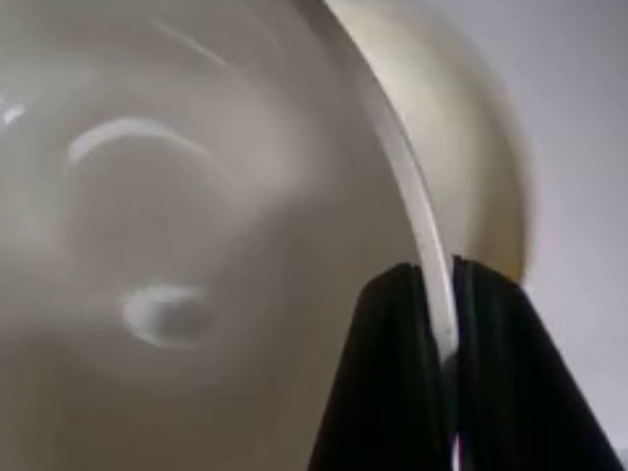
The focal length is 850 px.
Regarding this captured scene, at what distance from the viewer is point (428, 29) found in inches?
9.11

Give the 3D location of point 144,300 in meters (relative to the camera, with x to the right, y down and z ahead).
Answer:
(-0.037, 0.015, 0.190)

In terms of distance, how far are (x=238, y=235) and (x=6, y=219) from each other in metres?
0.053

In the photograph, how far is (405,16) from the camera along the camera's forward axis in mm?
234

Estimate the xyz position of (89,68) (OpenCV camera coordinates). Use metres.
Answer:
(-0.046, -0.034, 0.183)

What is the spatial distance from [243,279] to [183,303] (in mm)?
15

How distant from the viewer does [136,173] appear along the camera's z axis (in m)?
0.190

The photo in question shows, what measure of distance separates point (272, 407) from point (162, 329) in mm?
31

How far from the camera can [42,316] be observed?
0.195m

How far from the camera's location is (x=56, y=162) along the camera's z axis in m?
0.192

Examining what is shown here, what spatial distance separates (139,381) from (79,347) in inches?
0.61

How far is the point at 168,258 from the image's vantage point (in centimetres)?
18.8

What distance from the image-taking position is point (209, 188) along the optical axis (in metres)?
0.184

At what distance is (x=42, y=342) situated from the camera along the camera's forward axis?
19.5 centimetres

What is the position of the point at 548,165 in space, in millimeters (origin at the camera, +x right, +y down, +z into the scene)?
(62, -19, 224)

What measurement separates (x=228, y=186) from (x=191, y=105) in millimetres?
18

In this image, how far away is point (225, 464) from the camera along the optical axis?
181mm
